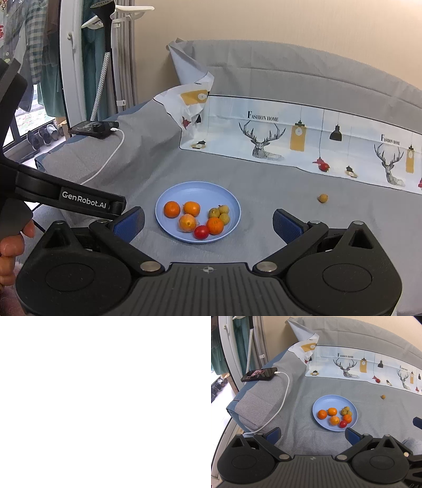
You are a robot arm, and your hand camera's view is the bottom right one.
Relative to the camera, is the single longan at x=383, y=396 farther off than the spot at x=248, y=407? -> yes
Relative to the camera, is the spot at x=336, y=406 farther off than the black phone at x=259, y=374? -> yes
Relative to the camera, is the light blue plate at x=325, y=400 farther off than the red cherry tomato at x=343, y=424? -> yes
Relative to the camera, is the spot at x=328, y=325 farther off than the spot at x=298, y=439? -> yes
Relative to the camera, is the spot at x=254, y=445 farther off than the spot at x=393, y=388? -> no
Camera-to-spot at x=286, y=432 range? -> 33.7 cm
Not the pixel distance, the real one: how far is the spot at x=336, y=406 from the light blue plate at x=325, y=400? -> 5.8 cm
